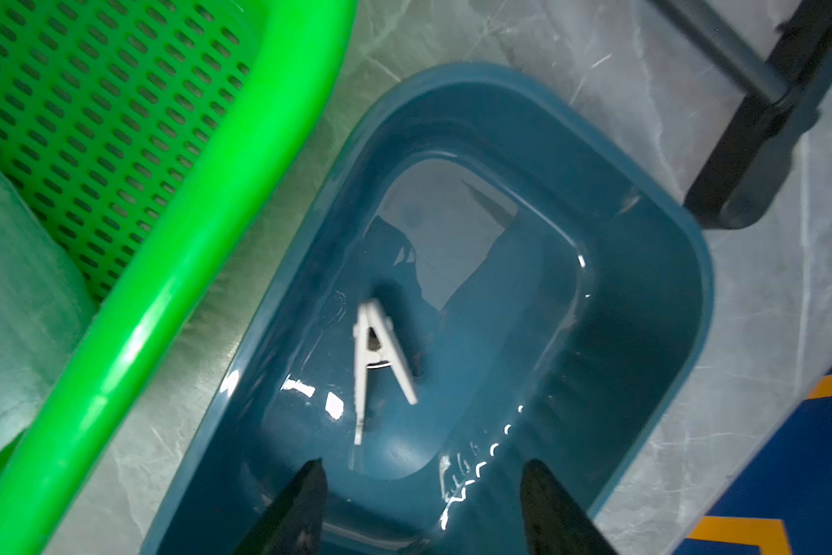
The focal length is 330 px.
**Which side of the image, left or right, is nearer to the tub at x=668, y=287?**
right

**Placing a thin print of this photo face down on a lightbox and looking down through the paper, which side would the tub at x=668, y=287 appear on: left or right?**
left

